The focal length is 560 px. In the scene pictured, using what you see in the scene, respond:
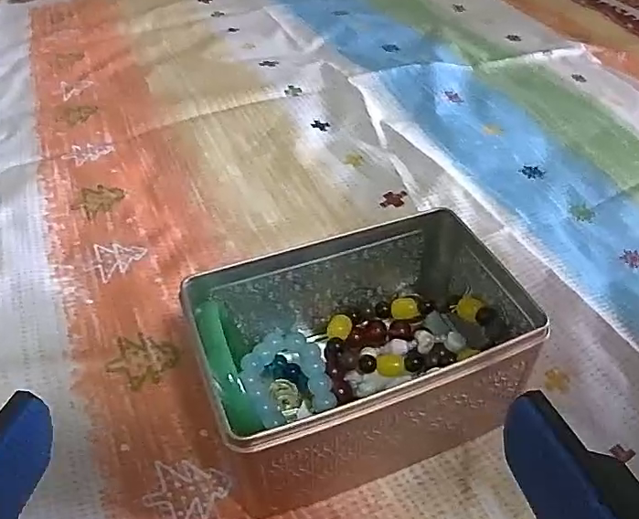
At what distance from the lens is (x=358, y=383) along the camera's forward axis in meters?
0.275

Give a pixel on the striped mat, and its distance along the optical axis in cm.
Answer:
(175, 152), 42.4 cm

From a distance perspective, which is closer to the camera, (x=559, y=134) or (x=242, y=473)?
(x=242, y=473)

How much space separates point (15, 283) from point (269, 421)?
7.23 inches

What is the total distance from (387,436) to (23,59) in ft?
1.888

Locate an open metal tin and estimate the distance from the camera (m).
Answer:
(387, 443), 0.218 m

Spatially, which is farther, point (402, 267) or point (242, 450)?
point (402, 267)

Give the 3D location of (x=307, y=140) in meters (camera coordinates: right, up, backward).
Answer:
(-0.009, 0.095, -0.440)

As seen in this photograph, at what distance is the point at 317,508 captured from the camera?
9.08 inches

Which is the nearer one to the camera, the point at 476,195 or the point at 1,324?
the point at 1,324

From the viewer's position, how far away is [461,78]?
53.3 centimetres

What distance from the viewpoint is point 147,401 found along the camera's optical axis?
26.6 cm

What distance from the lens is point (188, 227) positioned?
0.364 metres

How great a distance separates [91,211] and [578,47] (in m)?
0.606

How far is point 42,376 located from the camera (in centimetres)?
26.6

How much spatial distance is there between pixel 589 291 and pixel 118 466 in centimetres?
29.3

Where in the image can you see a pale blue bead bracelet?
(280, 372)

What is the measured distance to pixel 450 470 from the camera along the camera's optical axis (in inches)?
9.61

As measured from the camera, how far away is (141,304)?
310mm

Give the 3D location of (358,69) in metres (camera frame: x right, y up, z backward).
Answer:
(0.040, 0.185, -0.528)
